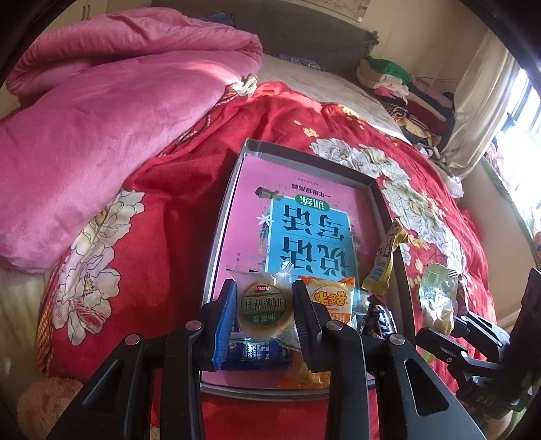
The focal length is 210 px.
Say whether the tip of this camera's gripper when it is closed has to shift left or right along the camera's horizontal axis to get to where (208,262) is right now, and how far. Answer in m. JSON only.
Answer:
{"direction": "left", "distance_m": 0.047}

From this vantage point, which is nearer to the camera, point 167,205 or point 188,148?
point 167,205

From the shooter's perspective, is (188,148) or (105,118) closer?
(105,118)

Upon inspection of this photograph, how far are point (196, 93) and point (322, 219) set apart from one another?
0.316 meters

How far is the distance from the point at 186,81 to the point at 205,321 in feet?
1.350

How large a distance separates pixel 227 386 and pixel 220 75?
0.575 metres

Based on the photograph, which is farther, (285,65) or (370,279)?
(285,65)

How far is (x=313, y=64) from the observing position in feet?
4.182

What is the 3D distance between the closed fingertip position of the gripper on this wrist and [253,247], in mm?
90

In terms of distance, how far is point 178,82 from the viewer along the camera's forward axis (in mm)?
284

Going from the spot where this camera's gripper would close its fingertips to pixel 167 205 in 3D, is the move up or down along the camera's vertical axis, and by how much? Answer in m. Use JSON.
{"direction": "up", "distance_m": 0.066}

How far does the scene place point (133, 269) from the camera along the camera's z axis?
0.176m

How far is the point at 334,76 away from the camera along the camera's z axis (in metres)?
1.270

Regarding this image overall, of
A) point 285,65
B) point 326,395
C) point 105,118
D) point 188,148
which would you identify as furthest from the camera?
point 285,65

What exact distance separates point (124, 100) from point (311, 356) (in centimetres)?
33.5

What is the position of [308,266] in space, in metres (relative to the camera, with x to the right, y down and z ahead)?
(0.046, 0.037, 0.221)

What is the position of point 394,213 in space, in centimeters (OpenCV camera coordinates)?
(23.1, -3.3, 32.4)

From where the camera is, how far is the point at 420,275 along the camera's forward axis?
253mm

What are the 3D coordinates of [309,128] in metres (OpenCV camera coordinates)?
(0.096, -0.229, 0.414)

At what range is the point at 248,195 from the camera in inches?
10.01

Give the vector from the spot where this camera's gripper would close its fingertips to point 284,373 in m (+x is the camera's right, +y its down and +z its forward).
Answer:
(0.016, 0.088, 0.020)

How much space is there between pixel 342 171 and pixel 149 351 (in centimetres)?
32.8

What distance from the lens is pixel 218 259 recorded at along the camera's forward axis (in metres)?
0.202

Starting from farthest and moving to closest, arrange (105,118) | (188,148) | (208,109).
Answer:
(208,109), (188,148), (105,118)

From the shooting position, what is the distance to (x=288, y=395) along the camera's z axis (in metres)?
0.126

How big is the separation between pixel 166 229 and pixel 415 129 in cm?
186.8

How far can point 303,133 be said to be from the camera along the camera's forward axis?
1.258 ft
